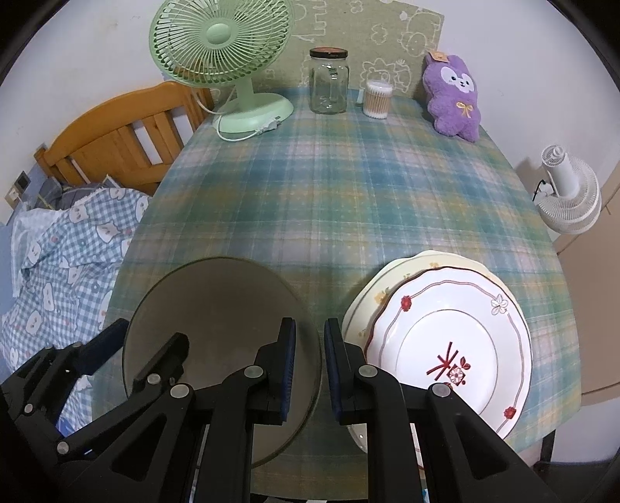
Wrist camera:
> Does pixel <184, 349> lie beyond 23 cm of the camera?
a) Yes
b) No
b
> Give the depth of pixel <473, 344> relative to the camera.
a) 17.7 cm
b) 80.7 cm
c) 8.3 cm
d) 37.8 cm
a
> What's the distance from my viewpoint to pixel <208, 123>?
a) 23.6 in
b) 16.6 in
b
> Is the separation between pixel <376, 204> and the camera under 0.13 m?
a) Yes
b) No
b
